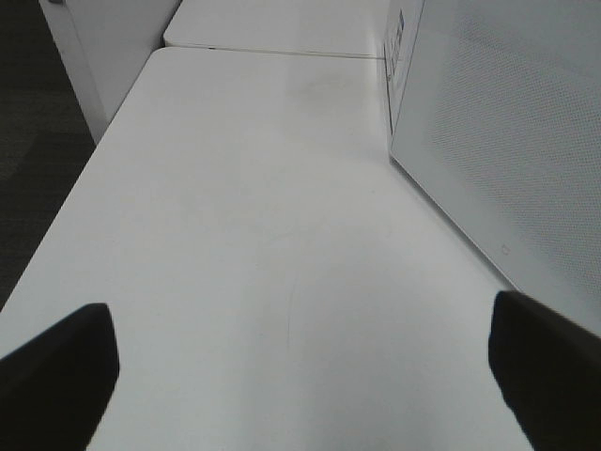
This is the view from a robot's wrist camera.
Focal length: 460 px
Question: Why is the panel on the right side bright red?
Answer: The panel on the right is grey, not red.

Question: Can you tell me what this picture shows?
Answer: It shows a bare, pale surface with a grey panel along the right, a dark area at the left edge and two black gripper fingers in the lower corners.

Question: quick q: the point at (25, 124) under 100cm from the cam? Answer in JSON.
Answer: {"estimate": false}

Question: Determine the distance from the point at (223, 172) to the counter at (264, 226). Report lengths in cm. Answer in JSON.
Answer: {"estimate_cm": 9.4}

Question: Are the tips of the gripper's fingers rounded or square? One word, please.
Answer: Rounded

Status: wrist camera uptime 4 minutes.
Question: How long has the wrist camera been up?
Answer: 4 minutes

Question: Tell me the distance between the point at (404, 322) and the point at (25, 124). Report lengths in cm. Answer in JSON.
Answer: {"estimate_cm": 169.8}

